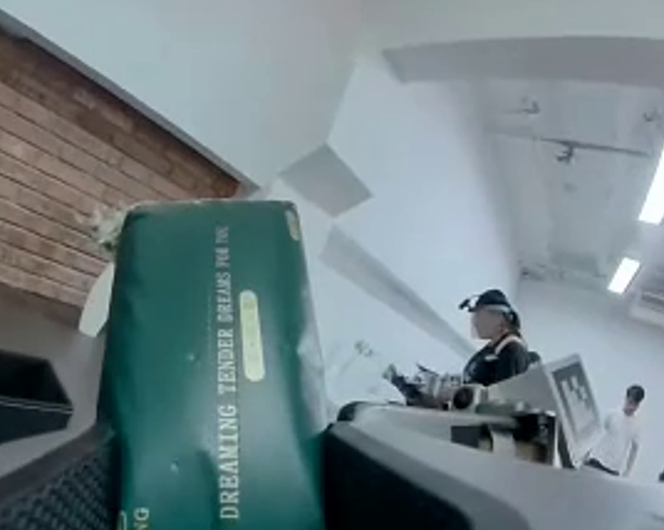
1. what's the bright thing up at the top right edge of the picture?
a ceiling light
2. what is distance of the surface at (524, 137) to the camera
2858 millimeters.
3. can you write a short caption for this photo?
a gripper holds a green packet in a white room with two people in the background.
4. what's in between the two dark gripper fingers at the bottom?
a green packet with pale lettering is between the gripper fingers.
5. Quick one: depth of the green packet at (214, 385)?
Depth: 85 millimeters.
